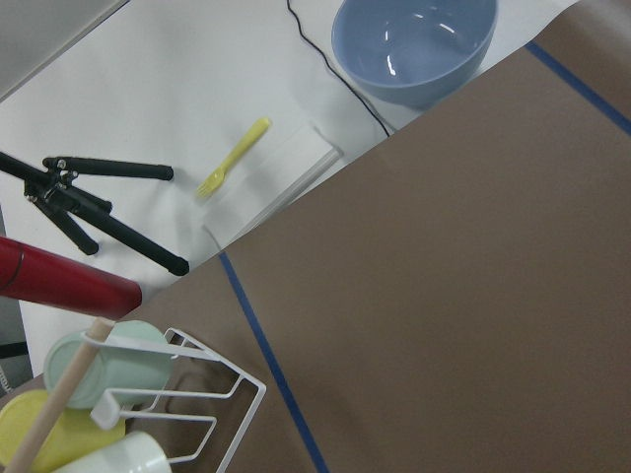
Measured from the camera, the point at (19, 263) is 49.6 centimeters away.
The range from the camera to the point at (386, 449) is 39.5 centimeters.
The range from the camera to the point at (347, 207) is 48.5 centimeters.
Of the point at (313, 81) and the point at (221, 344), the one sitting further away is the point at (313, 81).
